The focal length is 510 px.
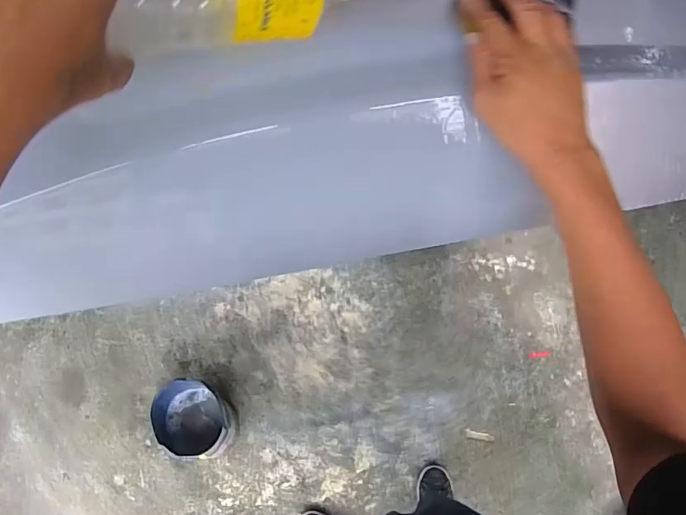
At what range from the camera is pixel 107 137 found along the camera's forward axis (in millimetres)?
370

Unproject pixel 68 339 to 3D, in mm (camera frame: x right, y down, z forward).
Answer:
(-1018, 277, 1656)

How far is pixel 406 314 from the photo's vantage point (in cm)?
162.8

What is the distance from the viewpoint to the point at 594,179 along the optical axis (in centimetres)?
34.2

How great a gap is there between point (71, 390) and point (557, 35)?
177.2 centimetres

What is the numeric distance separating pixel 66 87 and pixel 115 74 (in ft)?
0.135

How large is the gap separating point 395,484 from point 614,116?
1299mm

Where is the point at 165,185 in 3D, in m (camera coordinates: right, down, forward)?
(-0.149, -0.062, 0.407)

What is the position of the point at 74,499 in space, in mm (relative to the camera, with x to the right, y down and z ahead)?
(-943, 790, 1418)

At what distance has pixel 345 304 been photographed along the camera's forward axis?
1.672 metres

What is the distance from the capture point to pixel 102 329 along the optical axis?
1675 millimetres

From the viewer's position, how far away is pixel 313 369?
1.559 m

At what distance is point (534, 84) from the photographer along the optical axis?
13.57 inches

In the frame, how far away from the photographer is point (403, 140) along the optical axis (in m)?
0.408

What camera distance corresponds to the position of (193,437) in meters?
1.316
